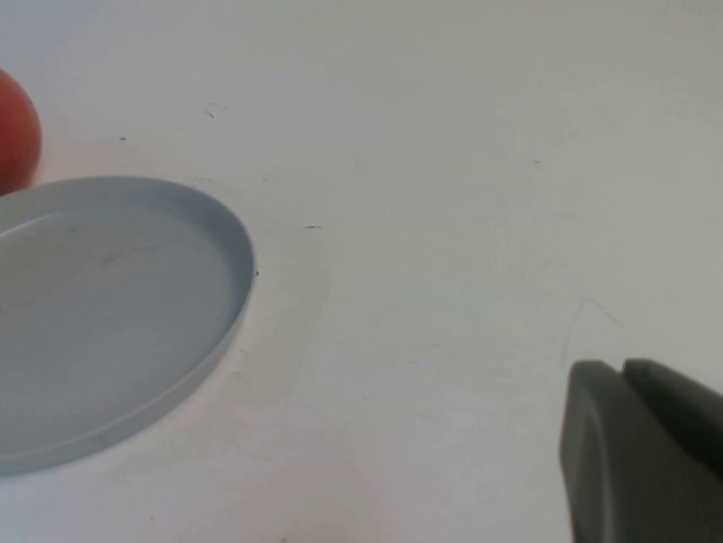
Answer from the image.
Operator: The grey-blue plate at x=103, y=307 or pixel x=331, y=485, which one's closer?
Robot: pixel x=331, y=485
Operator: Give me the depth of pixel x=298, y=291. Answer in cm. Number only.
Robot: 32.7
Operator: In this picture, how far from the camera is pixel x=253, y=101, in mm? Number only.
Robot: 469
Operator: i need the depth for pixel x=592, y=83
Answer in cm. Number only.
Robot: 48.4
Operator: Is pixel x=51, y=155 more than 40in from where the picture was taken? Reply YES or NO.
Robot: NO
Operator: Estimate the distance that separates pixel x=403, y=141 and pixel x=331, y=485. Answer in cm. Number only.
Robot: 24.4
